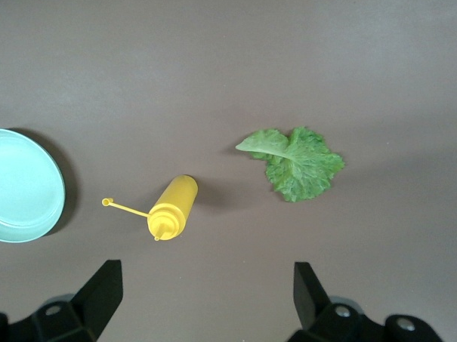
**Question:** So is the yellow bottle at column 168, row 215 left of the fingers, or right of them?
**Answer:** Looks like left.

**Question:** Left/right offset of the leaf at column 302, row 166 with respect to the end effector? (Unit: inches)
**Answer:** That's 5.1 inches right.

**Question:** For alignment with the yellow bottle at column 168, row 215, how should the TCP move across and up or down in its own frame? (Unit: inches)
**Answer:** Shift 2.4 inches left and 1.1 inches down.

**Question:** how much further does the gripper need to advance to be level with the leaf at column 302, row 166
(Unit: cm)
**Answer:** Roughly 30.3 centimeters ahead of the tips.

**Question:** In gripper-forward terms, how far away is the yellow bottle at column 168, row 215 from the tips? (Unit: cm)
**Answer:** The yellow bottle at column 168, row 215 is 18.9 centimeters ahead.

